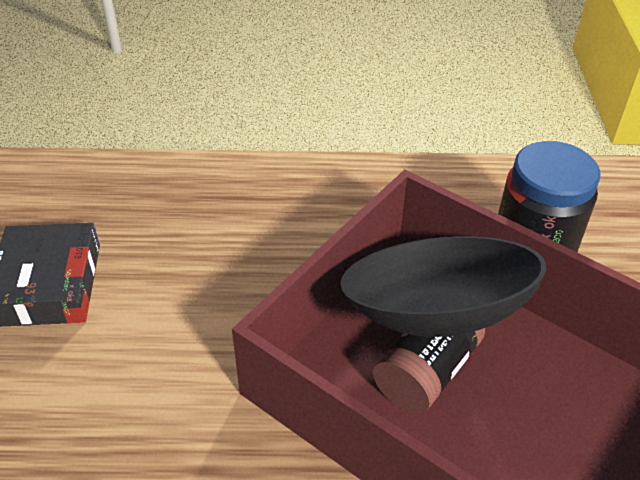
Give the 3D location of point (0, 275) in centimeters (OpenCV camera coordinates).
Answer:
(-24.3, 2.7, 57.5)

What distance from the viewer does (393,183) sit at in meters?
0.582

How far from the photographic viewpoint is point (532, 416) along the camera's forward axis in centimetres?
52.2

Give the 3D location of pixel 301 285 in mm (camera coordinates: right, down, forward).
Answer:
(-13, 31, 522)

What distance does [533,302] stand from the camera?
1.901 ft

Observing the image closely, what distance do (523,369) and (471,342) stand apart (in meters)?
0.053

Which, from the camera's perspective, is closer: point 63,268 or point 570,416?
point 570,416

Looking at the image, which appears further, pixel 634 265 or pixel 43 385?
pixel 634 265

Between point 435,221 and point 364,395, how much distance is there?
0.152m

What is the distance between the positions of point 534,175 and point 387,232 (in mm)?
125

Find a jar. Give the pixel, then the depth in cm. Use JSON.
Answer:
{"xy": [552, 191], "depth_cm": 53.4}

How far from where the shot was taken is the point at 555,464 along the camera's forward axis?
1.632ft

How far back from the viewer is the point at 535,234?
0.545 m

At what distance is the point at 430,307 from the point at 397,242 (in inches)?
4.97

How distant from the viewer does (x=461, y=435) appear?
512mm

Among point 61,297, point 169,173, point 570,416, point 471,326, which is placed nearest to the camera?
point 471,326

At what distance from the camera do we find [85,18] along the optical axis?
2.194m

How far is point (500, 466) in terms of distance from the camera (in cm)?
49.6
